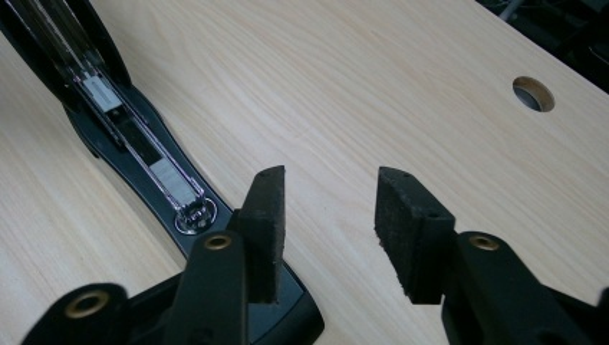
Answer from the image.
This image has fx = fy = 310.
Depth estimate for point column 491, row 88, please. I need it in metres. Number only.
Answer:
0.327
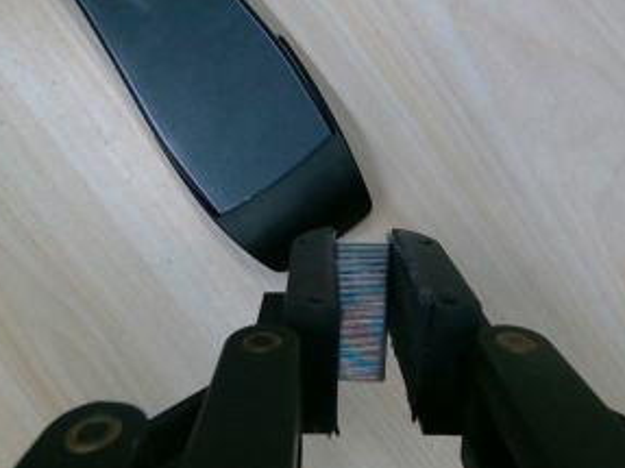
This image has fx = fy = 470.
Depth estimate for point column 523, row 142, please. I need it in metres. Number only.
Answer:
0.151
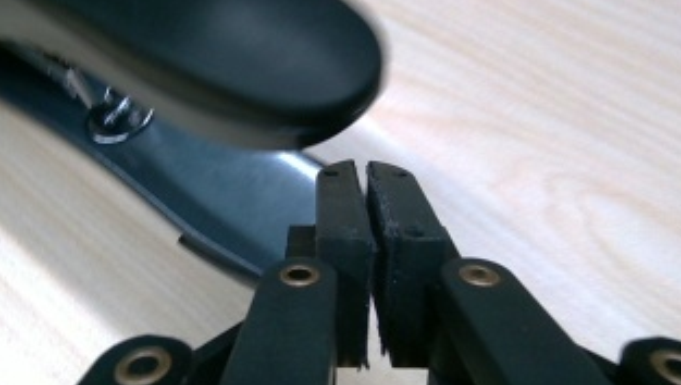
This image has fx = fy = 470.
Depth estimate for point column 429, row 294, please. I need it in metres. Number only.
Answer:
0.079
